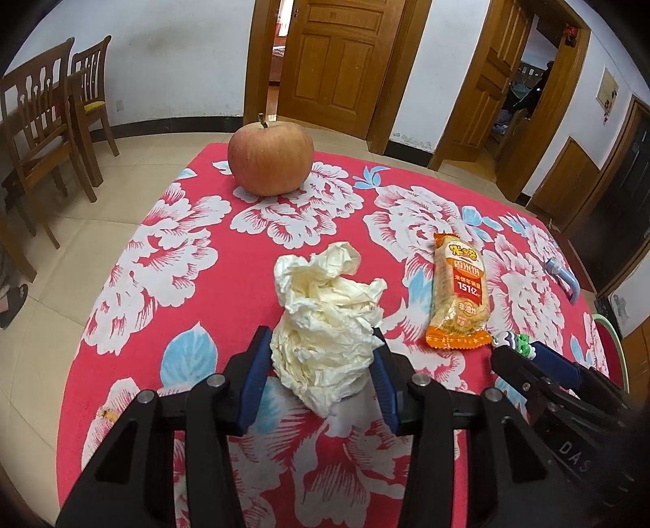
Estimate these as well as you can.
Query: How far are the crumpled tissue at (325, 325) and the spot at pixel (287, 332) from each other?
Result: ~2.1 centimeters.
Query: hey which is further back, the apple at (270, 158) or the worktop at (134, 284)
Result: The apple.
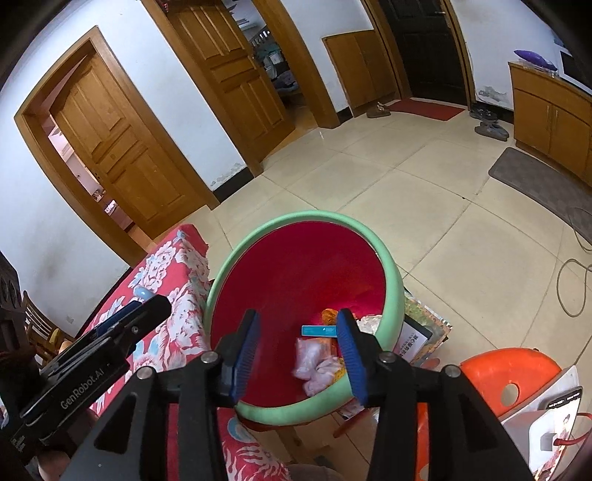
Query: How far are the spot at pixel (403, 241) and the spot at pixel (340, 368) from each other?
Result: ~63.6 centimeters.
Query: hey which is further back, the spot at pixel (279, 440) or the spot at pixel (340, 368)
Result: The spot at pixel (279, 440).
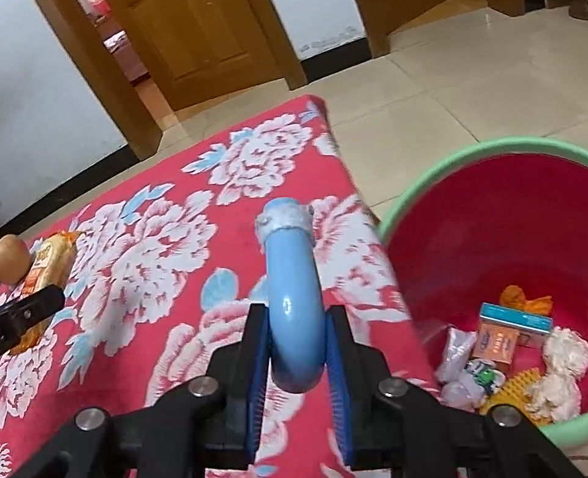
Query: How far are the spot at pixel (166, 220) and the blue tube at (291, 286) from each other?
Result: ~27.5 centimeters.
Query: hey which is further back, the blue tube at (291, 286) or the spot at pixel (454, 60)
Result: The spot at pixel (454, 60).
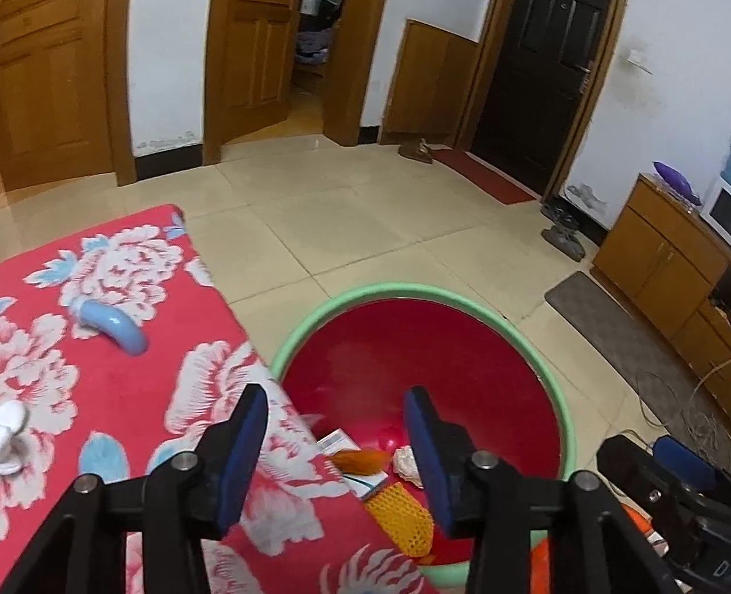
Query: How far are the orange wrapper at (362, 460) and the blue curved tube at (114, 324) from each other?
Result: ~29.3 centimeters.
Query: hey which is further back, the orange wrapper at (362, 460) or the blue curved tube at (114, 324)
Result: The orange wrapper.
